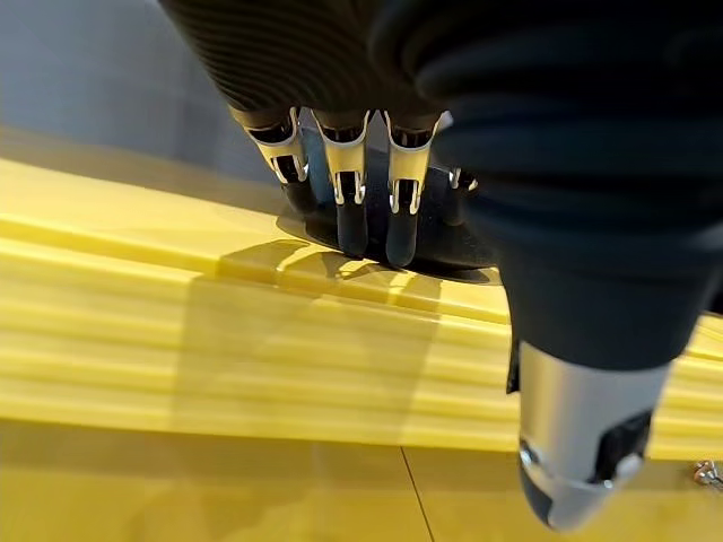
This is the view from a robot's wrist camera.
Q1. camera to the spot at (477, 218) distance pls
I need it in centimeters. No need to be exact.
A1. 6 centimeters

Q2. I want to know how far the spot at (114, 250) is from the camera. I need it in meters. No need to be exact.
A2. 0.09 meters

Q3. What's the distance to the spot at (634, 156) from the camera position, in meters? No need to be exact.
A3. 0.04 meters

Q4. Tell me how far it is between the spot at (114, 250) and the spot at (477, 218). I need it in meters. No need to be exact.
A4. 0.09 meters

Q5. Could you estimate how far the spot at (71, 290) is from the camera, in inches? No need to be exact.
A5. 3 inches

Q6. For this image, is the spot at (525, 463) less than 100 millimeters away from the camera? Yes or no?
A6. yes

